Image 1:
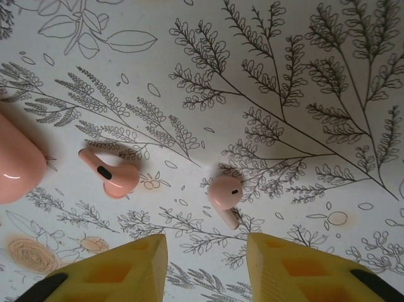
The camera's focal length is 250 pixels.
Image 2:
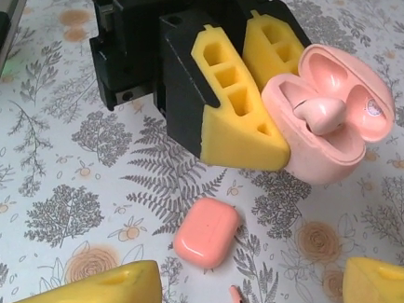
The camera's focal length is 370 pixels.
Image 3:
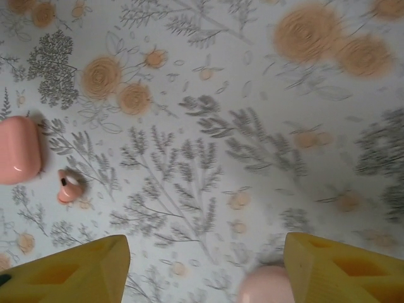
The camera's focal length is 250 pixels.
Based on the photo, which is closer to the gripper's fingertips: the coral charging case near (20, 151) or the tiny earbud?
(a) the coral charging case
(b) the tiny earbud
(b) the tiny earbud

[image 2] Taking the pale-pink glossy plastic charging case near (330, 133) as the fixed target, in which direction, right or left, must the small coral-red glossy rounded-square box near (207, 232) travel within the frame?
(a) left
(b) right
(b) right

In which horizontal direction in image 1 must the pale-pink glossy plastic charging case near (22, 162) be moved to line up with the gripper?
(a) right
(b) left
(a) right

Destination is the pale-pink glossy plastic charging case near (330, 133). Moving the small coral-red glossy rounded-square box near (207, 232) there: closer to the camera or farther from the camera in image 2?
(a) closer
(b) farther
(a) closer

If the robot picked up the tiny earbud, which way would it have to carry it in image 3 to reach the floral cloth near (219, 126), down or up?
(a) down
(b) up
(b) up

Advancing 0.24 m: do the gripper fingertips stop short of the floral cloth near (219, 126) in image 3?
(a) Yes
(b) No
(b) No

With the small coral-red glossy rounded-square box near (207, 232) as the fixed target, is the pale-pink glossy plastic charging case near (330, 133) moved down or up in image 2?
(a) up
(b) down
(b) down

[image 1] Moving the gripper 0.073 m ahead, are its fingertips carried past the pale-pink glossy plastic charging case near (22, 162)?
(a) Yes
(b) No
(a) Yes

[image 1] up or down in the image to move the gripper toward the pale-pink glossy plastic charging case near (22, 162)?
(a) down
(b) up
(b) up

